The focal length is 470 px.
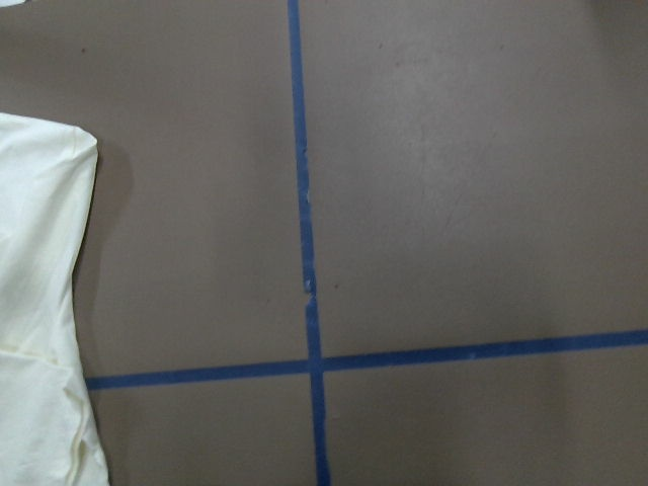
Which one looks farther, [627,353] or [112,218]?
[112,218]

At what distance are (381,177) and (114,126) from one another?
25.6 cm

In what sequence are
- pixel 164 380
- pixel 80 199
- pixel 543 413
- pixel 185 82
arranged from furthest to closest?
pixel 185 82 > pixel 80 199 > pixel 164 380 > pixel 543 413

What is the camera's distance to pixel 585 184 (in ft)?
1.138

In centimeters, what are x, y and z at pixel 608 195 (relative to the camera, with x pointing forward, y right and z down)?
(34.2, 20.7, -3.3)

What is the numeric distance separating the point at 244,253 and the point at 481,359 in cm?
19.7

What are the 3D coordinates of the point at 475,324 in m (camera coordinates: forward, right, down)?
(0.335, 0.107, 0.059)

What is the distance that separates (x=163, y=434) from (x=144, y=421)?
0.063 feet

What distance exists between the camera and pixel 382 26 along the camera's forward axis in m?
0.412

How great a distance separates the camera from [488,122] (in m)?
0.372

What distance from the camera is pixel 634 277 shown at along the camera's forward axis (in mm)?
325

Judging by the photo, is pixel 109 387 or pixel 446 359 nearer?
pixel 446 359

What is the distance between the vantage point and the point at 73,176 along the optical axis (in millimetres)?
409

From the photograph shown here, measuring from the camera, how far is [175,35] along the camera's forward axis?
1.480ft

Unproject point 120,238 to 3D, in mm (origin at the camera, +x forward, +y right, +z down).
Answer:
(406, -177, -3)

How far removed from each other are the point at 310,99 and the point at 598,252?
0.256 metres

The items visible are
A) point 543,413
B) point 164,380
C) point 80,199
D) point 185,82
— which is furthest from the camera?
point 185,82

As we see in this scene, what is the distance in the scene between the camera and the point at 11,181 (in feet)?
1.454

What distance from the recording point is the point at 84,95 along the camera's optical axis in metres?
0.453

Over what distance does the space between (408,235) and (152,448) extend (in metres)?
0.252

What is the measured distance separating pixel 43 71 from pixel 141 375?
12.83 inches

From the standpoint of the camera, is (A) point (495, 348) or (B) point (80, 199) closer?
(A) point (495, 348)

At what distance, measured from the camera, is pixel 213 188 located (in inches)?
15.78
